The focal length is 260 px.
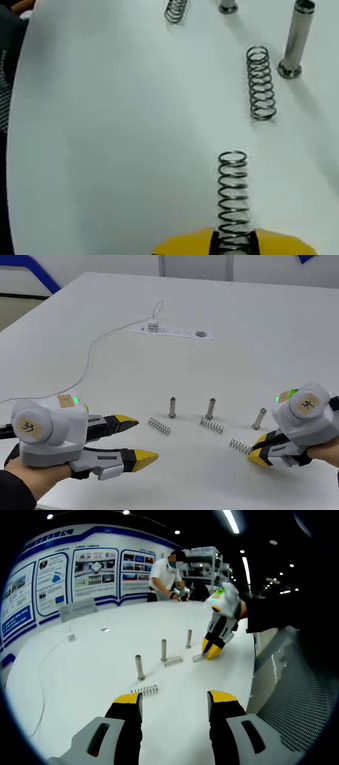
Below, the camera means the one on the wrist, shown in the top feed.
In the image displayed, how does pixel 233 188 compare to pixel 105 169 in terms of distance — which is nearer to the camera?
pixel 233 188

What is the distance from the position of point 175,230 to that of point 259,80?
0.11 metres

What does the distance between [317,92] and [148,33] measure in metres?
0.14

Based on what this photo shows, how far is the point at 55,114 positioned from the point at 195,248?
149 millimetres

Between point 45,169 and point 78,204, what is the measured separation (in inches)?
1.55

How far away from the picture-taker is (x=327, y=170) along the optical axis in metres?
0.12

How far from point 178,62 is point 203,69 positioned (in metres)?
0.02

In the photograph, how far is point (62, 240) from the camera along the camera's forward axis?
14.0 centimetres

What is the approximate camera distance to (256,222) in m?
0.12

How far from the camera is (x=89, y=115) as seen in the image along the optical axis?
0.584ft

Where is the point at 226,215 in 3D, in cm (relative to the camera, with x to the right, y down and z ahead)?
(2.8, 4.6, 12.7)

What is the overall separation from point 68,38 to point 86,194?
15.8cm

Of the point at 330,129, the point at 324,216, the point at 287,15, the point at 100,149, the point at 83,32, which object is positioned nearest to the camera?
the point at 324,216

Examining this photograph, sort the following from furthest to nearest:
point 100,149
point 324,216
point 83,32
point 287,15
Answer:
point 83,32 → point 287,15 → point 100,149 → point 324,216

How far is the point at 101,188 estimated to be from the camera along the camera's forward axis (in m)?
0.15

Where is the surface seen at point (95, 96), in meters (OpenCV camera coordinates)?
(-0.056, -0.022, 0.185)

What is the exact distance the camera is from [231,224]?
0.12 m

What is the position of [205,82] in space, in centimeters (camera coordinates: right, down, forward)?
(2.4, -3.0, 16.9)

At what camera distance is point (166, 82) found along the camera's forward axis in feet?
0.58

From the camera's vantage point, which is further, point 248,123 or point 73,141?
point 73,141

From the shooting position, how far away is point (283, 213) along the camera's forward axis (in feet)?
0.39

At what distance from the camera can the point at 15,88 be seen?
21.9cm

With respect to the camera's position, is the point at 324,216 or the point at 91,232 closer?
the point at 324,216
